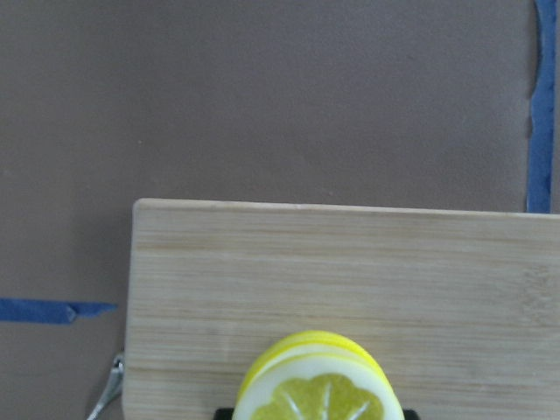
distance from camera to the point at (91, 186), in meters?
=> 0.178 m.
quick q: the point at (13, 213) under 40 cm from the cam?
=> Yep.
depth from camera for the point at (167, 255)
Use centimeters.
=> 15.7 cm.
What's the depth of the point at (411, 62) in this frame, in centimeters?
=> 17.5 cm.
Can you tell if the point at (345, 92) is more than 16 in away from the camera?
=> Nope.
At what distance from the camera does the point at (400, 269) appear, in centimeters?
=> 15.5 cm.
